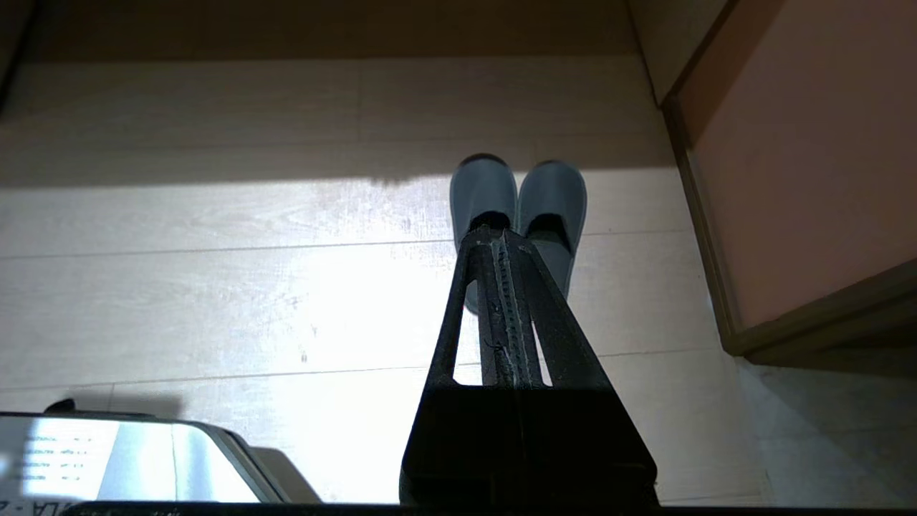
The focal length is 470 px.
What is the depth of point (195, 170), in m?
0.769
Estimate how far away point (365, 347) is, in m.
0.673
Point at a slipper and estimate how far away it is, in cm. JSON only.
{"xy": [482, 187], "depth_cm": 71.1}
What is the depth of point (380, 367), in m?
0.663
